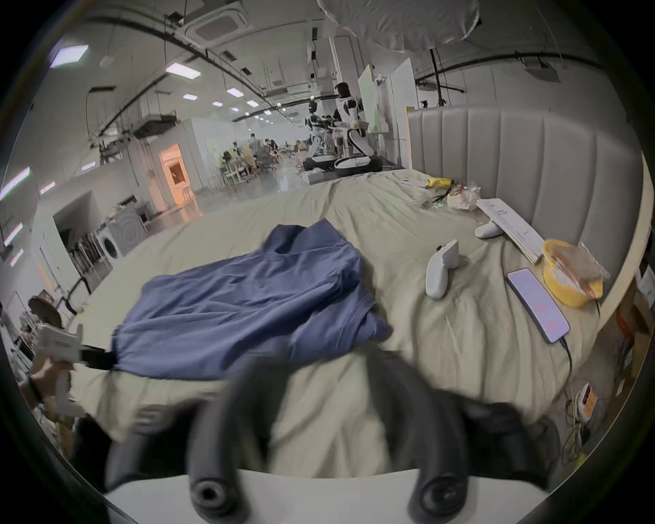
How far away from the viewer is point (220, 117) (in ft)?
15.934

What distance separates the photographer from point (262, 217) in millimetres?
696

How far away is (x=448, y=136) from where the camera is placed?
57.3 centimetres

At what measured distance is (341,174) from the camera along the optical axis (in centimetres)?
270.2

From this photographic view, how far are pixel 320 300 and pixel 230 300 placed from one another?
0.613 ft

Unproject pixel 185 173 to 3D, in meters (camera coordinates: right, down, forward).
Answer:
(-5.040, -3.133, 5.179)

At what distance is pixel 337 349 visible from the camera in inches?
8.83

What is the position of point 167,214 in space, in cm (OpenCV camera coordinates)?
(-513.3, -153.5, 470.0)

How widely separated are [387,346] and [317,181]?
336.5 cm

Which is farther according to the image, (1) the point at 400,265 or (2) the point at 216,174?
(2) the point at 216,174

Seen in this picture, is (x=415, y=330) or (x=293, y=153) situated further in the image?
(x=293, y=153)

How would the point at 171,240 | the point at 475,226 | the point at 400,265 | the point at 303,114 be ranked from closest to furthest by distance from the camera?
the point at 400,265
the point at 475,226
the point at 171,240
the point at 303,114

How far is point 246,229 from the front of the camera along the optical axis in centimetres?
63.4

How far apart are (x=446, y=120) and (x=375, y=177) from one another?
0.461 meters

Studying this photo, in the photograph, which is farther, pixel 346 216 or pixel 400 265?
pixel 346 216

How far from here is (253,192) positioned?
3.781 meters

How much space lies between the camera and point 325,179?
314.7 centimetres

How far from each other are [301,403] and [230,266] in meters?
0.350

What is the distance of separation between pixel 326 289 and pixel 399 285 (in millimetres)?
128

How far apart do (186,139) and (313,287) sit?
25.605 feet

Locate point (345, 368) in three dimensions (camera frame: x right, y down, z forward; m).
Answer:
(0.021, 0.130, 0.215)

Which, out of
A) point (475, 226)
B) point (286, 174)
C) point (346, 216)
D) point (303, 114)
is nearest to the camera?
point (475, 226)

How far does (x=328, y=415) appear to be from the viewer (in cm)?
16.9
